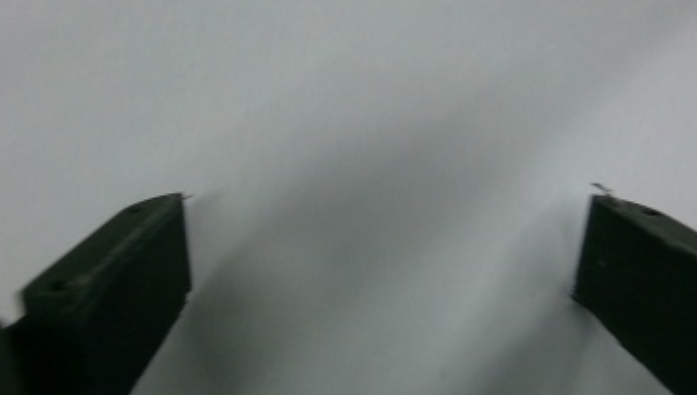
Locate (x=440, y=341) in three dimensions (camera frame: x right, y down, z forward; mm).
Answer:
(21, 34, 103)

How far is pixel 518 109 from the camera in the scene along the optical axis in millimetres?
126

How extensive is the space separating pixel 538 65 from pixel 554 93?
0.01m

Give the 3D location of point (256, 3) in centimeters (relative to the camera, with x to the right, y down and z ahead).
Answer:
(-3.1, -6.5, 14.3)

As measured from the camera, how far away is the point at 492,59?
133 millimetres

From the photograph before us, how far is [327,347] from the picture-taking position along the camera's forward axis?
10.3 cm

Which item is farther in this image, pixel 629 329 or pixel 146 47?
pixel 146 47

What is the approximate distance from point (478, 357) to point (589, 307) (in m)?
0.03

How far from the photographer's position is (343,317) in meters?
0.11

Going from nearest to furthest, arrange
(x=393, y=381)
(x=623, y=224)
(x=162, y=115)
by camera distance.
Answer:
1. (x=623, y=224)
2. (x=393, y=381)
3. (x=162, y=115)

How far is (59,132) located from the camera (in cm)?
12.6

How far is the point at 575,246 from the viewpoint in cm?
11.1

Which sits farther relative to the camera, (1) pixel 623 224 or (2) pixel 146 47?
(2) pixel 146 47

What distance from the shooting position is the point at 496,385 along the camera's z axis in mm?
100

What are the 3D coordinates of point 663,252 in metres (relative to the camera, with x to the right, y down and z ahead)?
(0.051, 0.009, 0.071)

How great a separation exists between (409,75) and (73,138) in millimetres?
101

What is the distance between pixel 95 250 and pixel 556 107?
12.0 cm

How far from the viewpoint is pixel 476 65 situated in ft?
0.43

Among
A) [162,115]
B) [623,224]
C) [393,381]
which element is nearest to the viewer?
[623,224]

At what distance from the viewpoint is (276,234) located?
11.4cm

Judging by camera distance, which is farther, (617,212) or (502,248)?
(502,248)

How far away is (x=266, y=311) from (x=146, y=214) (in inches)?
1.58
